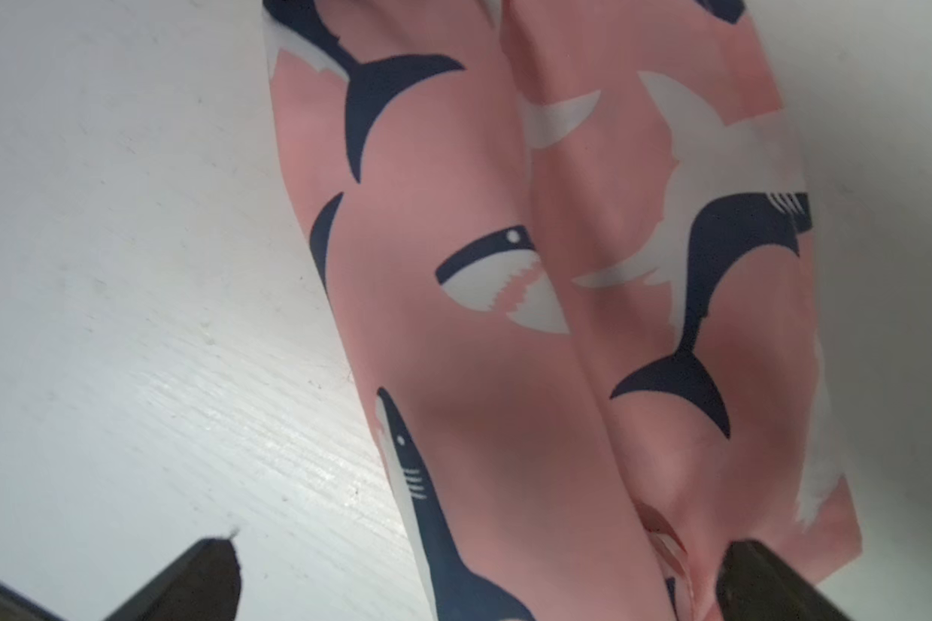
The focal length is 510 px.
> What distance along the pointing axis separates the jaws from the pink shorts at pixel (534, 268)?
7 cm
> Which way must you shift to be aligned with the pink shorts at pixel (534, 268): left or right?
Right
